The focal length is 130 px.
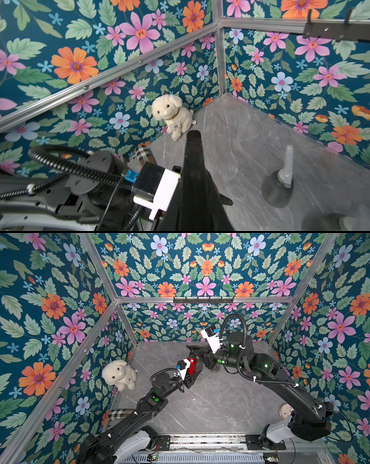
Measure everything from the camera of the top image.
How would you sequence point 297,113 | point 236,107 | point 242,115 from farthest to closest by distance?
point 236,107 → point 242,115 → point 297,113

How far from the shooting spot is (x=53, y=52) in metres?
0.396

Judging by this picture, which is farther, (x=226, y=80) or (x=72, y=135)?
(x=226, y=80)

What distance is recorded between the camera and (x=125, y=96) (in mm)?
581

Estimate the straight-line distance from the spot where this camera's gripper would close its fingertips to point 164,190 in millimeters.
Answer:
56

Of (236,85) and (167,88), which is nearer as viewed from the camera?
(167,88)

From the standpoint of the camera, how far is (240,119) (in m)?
0.684

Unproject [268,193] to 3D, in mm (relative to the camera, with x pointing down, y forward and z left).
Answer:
(241, 417, -246)

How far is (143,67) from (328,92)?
2.295ft

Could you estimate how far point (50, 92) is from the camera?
43.2cm

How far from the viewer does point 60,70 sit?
1.388 ft

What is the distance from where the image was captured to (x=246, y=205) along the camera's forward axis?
0.438 metres

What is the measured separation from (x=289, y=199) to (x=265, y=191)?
0.208 ft

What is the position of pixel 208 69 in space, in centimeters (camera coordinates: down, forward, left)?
(-24.5, 77.7, -10.8)

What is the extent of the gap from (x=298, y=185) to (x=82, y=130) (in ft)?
2.785

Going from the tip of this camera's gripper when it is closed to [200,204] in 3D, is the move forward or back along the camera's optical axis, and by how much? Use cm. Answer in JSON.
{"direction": "back", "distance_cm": 3.9}

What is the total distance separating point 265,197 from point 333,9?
54.3 centimetres

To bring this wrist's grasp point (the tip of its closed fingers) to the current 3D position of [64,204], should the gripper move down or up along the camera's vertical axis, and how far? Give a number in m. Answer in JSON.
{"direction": "down", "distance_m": 0.088}

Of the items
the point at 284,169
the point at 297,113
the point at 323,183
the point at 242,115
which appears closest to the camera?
the point at 284,169

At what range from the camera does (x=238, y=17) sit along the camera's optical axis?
566mm

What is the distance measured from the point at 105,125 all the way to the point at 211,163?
50.1 cm

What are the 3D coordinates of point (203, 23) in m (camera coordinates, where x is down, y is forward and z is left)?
(-0.400, 0.624, -0.058)

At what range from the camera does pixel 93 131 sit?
0.574 meters

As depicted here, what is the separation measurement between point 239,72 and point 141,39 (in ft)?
1.702

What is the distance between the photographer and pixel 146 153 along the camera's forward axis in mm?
640

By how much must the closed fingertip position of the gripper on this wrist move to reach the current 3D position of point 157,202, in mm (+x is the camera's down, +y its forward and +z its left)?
(36, 38, 35)

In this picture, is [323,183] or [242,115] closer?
[323,183]
